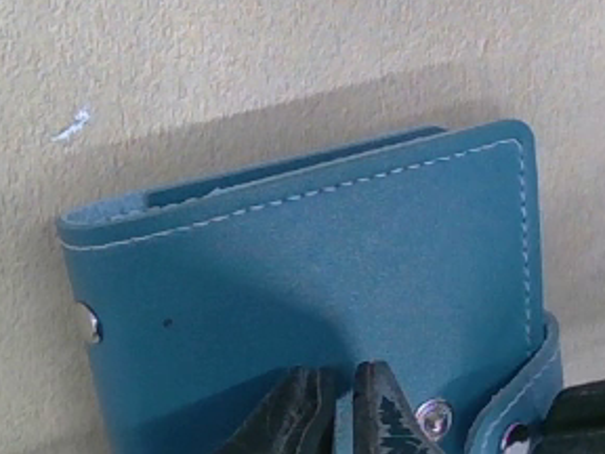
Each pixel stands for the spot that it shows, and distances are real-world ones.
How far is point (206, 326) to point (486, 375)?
0.055 meters.
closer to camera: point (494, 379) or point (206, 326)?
Point (206, 326).
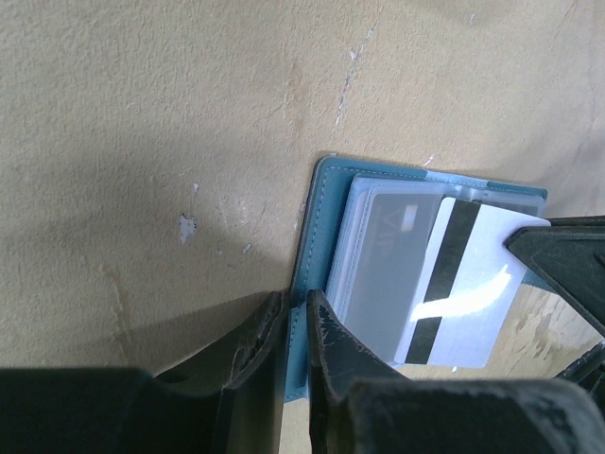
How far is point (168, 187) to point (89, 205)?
0.021 meters.
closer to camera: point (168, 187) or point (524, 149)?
Point (168, 187).
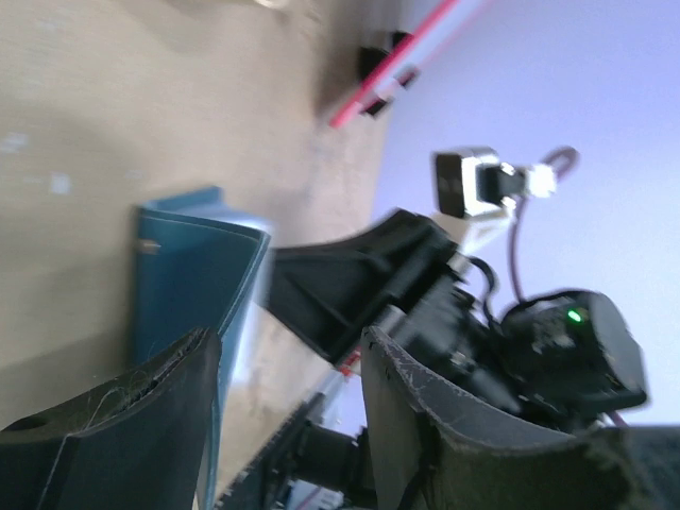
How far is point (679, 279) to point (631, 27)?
0.367 meters.
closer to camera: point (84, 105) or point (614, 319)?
Point (84, 105).
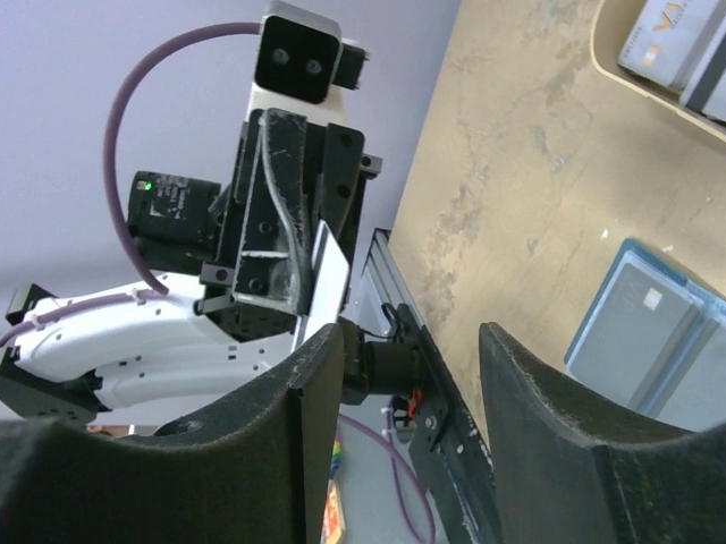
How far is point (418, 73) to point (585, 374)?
0.522 meters.
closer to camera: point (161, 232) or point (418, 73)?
Point (161, 232).
